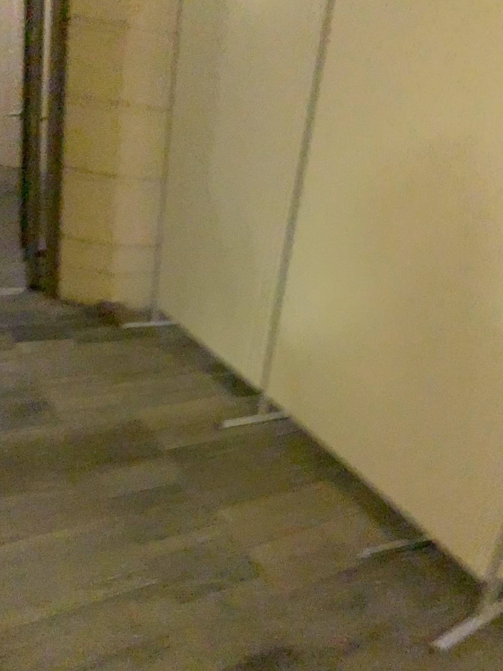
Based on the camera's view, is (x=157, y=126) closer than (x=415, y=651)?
No

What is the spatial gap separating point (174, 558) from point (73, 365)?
1.42 meters

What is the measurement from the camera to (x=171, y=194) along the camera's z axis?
3.33 meters

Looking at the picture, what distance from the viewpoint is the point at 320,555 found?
1893 millimetres

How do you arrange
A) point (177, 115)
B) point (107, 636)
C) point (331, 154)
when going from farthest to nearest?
point (177, 115), point (331, 154), point (107, 636)

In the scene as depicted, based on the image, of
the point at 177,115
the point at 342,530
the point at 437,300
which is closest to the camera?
the point at 437,300

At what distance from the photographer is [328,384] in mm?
2258

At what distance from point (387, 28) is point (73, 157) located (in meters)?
2.21

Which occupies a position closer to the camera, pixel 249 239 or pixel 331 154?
pixel 331 154

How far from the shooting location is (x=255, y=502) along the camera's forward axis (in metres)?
2.11

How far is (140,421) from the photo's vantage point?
253 centimetres

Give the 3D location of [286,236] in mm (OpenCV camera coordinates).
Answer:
(143, -408, 2437)

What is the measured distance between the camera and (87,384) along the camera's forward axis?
2761 mm

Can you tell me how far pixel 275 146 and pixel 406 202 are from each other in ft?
2.63

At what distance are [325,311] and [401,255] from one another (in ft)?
1.43

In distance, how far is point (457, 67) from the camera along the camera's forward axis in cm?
167

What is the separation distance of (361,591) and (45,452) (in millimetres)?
1216

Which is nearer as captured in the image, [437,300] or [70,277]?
[437,300]

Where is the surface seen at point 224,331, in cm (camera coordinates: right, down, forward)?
(-13, -2, 293)

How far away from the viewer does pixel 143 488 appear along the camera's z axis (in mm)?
2088

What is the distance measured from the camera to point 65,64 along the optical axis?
339 cm

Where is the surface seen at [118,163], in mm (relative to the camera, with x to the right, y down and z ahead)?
(-788, -1020, 3511)

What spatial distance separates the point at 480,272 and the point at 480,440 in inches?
18.6
